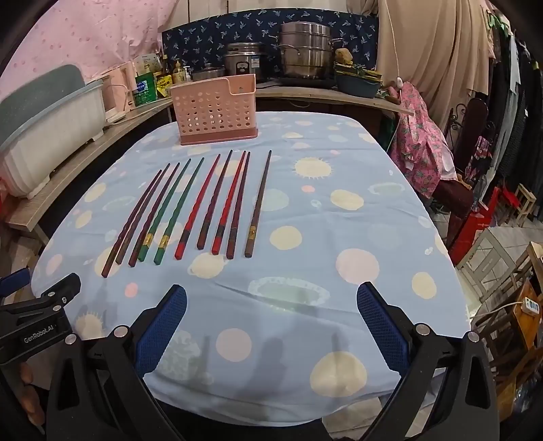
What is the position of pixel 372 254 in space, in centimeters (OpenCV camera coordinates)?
(10.9, 2.9, 21.1)

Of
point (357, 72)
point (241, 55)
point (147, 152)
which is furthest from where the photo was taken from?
point (241, 55)

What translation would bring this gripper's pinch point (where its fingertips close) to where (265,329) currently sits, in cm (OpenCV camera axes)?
(-0.8, 4.8, 3.3)

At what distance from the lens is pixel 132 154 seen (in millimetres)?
440

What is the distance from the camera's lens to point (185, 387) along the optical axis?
12.3 cm

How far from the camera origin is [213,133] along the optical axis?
425 mm

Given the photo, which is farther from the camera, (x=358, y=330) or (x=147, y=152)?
(x=147, y=152)

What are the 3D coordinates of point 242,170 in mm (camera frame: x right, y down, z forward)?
(-51, -95, 337)

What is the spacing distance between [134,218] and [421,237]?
0.40m

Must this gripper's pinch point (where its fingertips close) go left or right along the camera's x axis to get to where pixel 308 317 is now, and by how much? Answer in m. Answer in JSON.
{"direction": "right", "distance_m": 0.029}

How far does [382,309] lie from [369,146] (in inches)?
16.68

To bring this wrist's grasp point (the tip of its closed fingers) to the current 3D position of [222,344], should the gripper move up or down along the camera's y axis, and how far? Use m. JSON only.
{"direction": "down", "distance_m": 0.060}

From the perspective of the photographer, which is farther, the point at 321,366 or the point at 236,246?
the point at 236,246

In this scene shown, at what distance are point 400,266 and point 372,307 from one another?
13.8 centimetres

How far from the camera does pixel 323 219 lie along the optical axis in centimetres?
25.1

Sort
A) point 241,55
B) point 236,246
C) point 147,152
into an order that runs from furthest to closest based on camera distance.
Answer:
point 241,55
point 147,152
point 236,246

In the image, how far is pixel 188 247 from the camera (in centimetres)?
22.7

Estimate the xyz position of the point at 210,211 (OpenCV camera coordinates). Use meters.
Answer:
(-0.080, -0.021, 0.263)

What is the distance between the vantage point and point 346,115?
85.7 cm

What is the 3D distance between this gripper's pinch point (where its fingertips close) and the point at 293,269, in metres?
0.08

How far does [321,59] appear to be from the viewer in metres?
0.76

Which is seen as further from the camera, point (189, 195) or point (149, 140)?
point (149, 140)

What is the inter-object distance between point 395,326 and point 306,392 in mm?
103

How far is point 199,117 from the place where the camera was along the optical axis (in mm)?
395

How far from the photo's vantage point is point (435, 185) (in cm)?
81.1

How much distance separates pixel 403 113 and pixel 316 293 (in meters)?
0.98

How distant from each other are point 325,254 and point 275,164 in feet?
0.64
